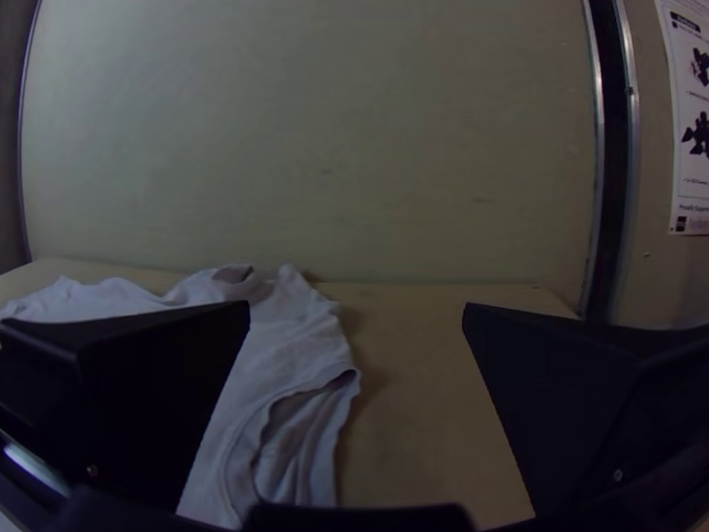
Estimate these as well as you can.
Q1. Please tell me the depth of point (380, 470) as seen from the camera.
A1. ~212mm.

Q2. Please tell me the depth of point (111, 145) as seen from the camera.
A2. ~580mm.

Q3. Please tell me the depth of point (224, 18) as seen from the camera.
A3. ~483mm.

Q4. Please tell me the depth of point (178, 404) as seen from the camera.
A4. ~68mm.

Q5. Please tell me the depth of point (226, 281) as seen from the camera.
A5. ~479mm.

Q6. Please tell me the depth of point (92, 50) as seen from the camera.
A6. ~516mm.

